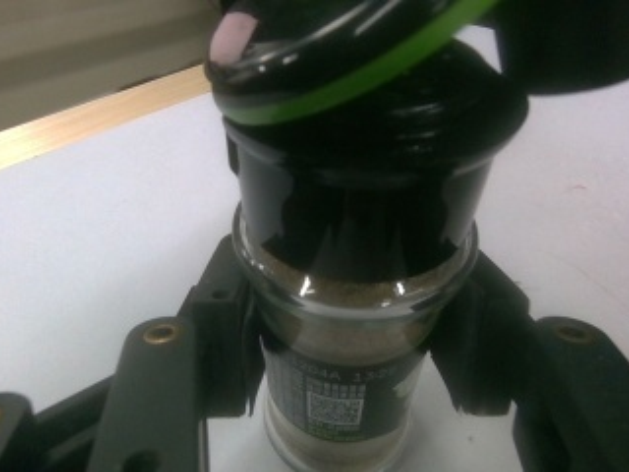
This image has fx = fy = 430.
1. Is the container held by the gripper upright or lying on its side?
Upright
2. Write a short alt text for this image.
A robot gripper holds a glass jar of brown powder with a black top over a white table.
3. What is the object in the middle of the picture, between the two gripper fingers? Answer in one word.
Jar
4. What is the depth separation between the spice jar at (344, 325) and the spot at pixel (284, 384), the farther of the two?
2.0 cm
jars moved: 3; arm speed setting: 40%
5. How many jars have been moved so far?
3 jars
